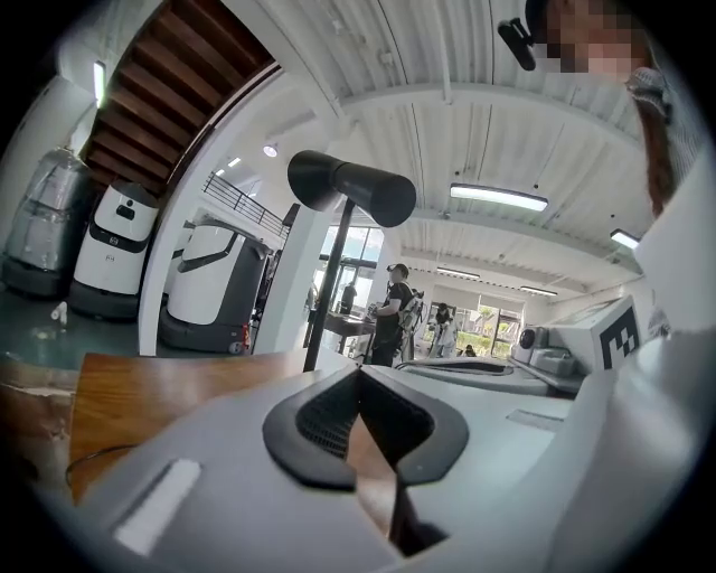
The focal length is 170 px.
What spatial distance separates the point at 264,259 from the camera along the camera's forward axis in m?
1.433

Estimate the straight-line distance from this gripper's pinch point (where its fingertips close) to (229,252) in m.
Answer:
1.491

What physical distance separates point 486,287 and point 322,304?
20.880ft

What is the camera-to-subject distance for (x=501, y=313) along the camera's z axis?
461.9cm

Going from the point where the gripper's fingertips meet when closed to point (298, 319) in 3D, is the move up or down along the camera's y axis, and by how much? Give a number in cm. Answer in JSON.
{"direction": "down", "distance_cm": 23.6}

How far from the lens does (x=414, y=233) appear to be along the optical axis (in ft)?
11.921

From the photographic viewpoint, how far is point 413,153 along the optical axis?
1.706 m

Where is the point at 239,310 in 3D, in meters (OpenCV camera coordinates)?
(-1.022, 0.223, 1.288)

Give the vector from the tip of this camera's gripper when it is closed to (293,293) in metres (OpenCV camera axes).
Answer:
(-0.507, 0.016, 1.156)

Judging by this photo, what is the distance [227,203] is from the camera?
5.173 metres

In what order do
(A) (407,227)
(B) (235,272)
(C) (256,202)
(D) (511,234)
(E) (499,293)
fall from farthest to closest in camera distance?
(C) (256,202)
(E) (499,293)
(A) (407,227)
(D) (511,234)
(B) (235,272)

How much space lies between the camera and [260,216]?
651.0 cm

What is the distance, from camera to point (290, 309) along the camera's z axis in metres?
1.259

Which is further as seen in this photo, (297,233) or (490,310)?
(490,310)

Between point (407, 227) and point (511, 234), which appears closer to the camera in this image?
point (511, 234)

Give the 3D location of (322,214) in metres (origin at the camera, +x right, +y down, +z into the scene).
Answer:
(-0.301, -0.608, 1.374)

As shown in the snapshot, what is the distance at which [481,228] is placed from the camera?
2369mm

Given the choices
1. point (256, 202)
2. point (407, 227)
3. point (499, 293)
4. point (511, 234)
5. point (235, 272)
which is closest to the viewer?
point (235, 272)

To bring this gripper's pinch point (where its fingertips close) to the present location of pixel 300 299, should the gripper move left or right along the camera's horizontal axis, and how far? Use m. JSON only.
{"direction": "left", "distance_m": 0.477}

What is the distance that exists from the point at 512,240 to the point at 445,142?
2.445m

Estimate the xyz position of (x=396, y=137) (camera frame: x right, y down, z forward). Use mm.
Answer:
(443, -1692, 1541)

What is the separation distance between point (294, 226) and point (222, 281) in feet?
2.470

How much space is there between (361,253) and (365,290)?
5.162 feet

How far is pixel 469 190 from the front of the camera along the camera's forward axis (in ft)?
5.150

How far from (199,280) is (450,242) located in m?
4.226

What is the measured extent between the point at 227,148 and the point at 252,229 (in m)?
3.286

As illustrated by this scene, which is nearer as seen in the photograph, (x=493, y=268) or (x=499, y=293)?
(x=493, y=268)
